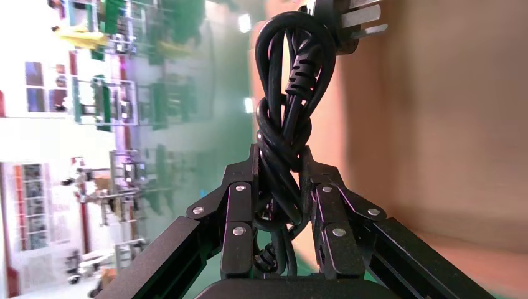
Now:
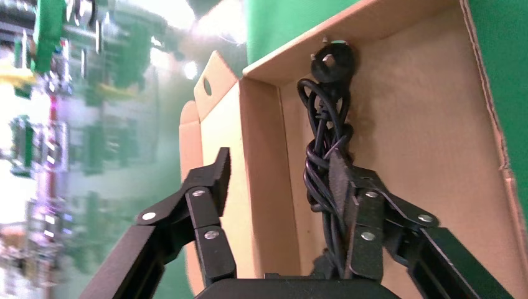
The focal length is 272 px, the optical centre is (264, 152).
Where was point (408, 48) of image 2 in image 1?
out of view
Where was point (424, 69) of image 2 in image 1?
out of view
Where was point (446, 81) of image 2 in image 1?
out of view
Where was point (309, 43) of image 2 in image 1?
out of view
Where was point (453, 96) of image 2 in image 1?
out of view
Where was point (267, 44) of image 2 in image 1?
out of view
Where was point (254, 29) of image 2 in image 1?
out of view
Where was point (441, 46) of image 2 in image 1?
out of view
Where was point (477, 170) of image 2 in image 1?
out of view
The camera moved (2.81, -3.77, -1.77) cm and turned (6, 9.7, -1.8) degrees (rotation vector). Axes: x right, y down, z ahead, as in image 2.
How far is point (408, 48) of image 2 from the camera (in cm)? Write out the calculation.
Same point in image 1: out of view, so can't triangulate
Depth ~ 20.9 cm
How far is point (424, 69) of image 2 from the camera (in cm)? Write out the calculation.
Same point in image 1: out of view, so can't triangulate
Depth ~ 20.1 cm
